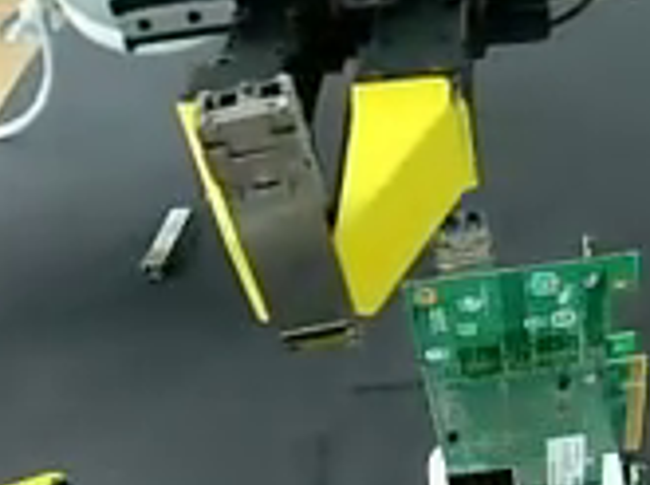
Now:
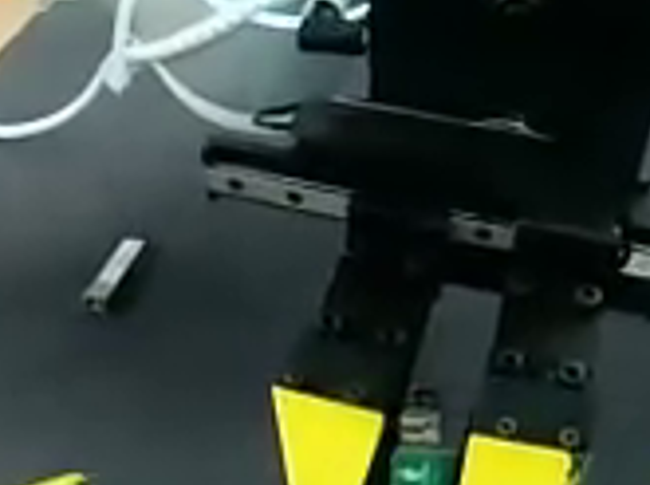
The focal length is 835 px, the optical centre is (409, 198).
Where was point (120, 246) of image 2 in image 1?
[168, 216]
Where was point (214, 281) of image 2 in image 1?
hidden
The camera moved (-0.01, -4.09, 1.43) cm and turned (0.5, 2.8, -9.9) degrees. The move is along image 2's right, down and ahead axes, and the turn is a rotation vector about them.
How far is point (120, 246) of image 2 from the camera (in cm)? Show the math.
Match in image 1: (168, 216)
Lens distortion: too large to triangulate
Depth ≈ 48.6 cm
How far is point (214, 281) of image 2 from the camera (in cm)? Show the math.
Match in image 1: hidden, so can't triangulate
Depth ≈ 46.2 cm
